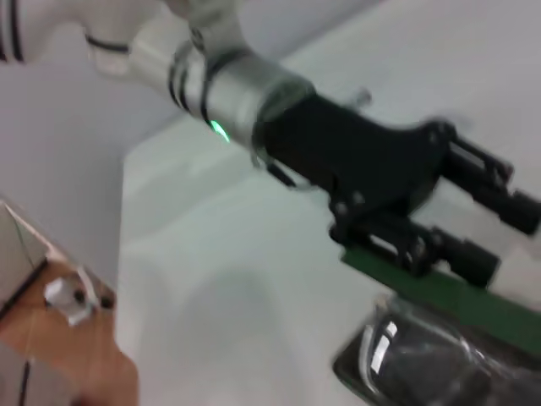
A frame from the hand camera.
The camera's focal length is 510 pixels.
Quick one: depth of the surface at (373, 205)? The camera is 237 mm from the surface at (373, 205).
I'm checking: the surface at (177, 375) further than 200 mm from the camera? Return a boolean. True
How far off is the surface at (227, 314) from whoever took this picture? Roughly 400 mm from the viewpoint.
Tell which is farther away: the surface at (367, 299) or the surface at (183, 229). It would be the surface at (183, 229).
